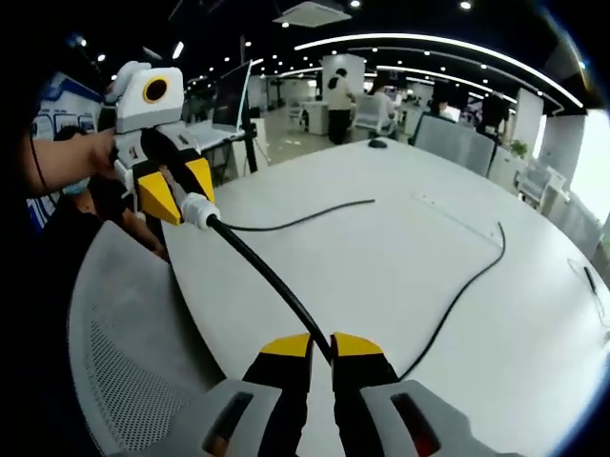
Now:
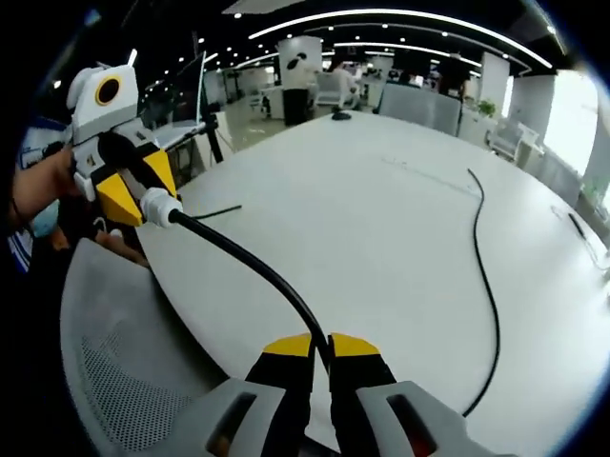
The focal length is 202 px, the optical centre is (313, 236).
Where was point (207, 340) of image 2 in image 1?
[215, 343]
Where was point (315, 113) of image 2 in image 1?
[352, 135]
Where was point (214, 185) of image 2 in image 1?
[248, 194]
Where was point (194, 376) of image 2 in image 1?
[195, 373]
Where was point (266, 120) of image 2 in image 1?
[303, 133]
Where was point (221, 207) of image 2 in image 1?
[253, 218]
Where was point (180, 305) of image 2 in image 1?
[195, 304]
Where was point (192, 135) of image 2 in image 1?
[230, 141]
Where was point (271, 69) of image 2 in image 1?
[313, 82]
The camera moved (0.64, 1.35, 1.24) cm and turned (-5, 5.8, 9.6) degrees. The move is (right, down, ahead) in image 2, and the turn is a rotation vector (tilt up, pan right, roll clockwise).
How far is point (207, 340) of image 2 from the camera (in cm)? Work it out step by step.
Same point in image 1: (215, 343)
Lens distortion: too large to triangulate
Estimated depth ~ 21.2 cm
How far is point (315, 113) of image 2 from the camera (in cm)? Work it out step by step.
Same point in image 1: (352, 135)
Lens distortion: too large to triangulate
Estimated depth ~ 309.7 cm
